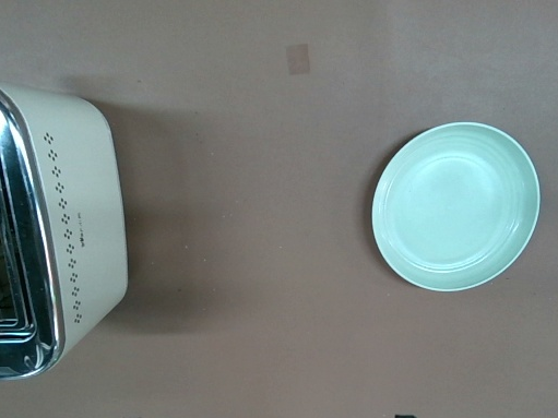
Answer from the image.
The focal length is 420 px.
Query: Find which of the pale mint-green plate at (x=455, y=204) and the toaster at (x=36, y=251) lies farther from the camera.
Result: pale mint-green plate
Query: Judging by the image, how wide do you think the pale mint-green plate at (x=455, y=204) is (millimetres)? Number only.
Result: 199
Query: Distance from the pale mint-green plate at (x=455, y=204) to the toaster at (x=36, y=251) (millimetres)? Number only.
Result: 439
